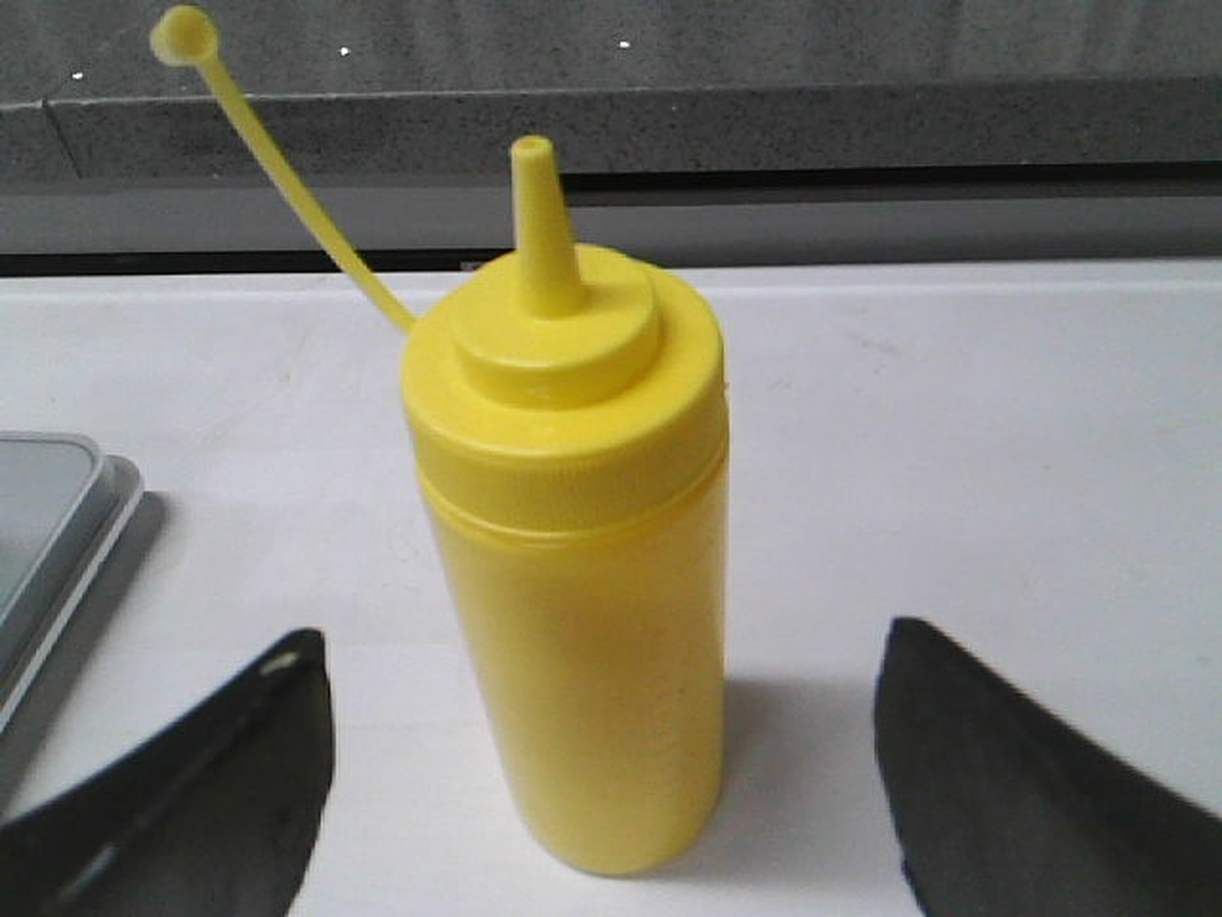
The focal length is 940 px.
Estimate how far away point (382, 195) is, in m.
0.468
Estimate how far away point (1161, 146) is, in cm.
41.1
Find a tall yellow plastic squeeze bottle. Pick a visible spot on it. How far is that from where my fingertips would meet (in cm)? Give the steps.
Where the fingertips would meet: at (629, 694), depth ≈ 11.7 cm
Tall yellow plastic squeeze bottle: at (569, 553), depth ≈ 16.8 cm
Forward = object depth - fingertip depth = 16.8 - 11.7 = 5.1 cm
Right of the fingertips ≈ -0.9 cm
Down from the fingertips ≈ -1.1 cm
Distance = sqrt(forward^2 + right^2 + down^2) = sqrt(5.1^2 + (-0.9)^2 + (-1.1)^2) = 5.3 cm
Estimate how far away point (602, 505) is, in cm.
16.2
